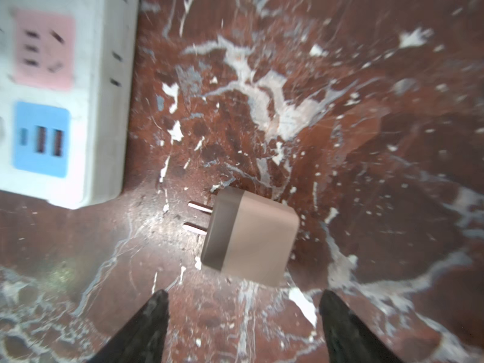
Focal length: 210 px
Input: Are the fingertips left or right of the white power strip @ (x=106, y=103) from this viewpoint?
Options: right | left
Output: right
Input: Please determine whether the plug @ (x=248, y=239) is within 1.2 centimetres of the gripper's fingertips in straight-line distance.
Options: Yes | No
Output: No
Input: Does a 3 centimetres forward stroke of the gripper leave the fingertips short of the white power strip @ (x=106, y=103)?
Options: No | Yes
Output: Yes
